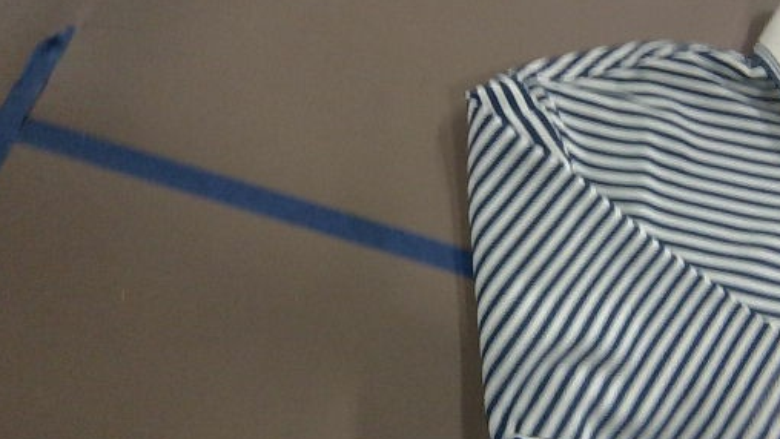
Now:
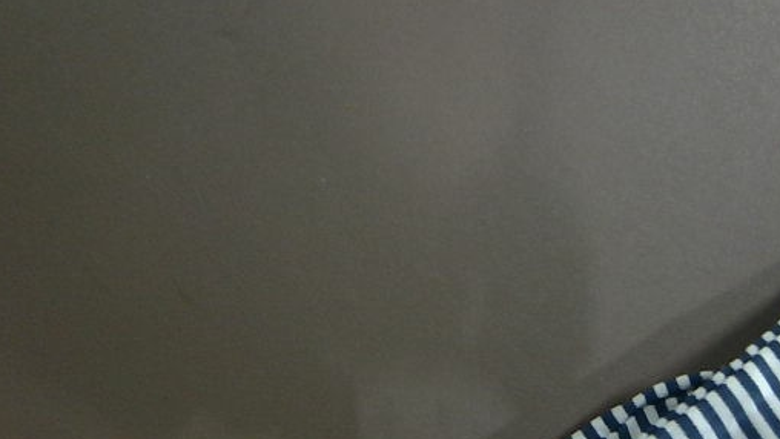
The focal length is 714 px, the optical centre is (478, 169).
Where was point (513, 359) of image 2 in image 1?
out of view
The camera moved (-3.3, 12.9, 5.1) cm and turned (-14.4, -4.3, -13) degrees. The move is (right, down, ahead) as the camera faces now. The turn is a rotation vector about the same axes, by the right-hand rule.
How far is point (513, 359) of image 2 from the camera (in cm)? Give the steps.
Match in image 1: out of view, so can't triangulate
Depth ≈ 18.8 cm
